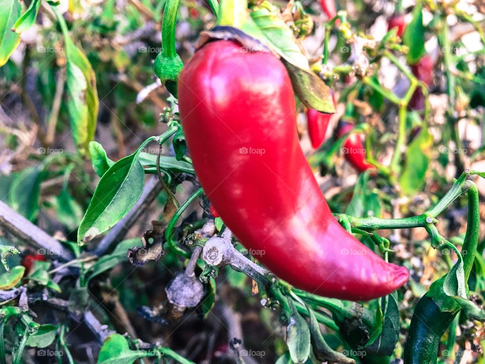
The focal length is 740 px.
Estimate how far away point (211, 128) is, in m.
0.173
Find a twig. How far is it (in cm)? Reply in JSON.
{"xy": [130, 216], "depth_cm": 24.6}
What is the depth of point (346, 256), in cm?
18.5
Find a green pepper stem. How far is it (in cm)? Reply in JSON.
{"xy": [175, 221], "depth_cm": 20.8}
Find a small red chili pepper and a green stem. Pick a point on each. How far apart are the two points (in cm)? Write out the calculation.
Small red chili pepper: pixel (271, 175), depth ≈ 18.0 cm
Green stem: pixel (471, 230), depth ≈ 19.6 cm
Gap across the image ≈ 5.5 cm
Depth gap = 19.6 − 18.0 = 1.6 cm
Straight-line distance = √(gap across the image² + depth gap²) = √(5.5² + 1.6²) = 5.7 cm
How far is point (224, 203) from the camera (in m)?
0.181
